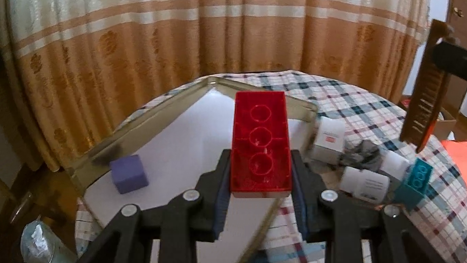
Is this statement true or false: the purple cube at x=128, y=173 is not to the left of the red building brick at x=260, y=139? Answer: false
To centre the shallow metal tray at x=94, y=160 in the photo, should the camera be panned right or left? Answer: left
Under the convention that brightness falls off with distance from the lens in a depth image, which object shows up more brightly, the teal brick at x=416, y=179 or the red building brick at x=260, y=139? Answer: the red building brick
Would it be wrong to deny that the purple cube at x=128, y=173 is to the right of the red building brick at x=260, y=139, from the camera's perspective? Answer: no
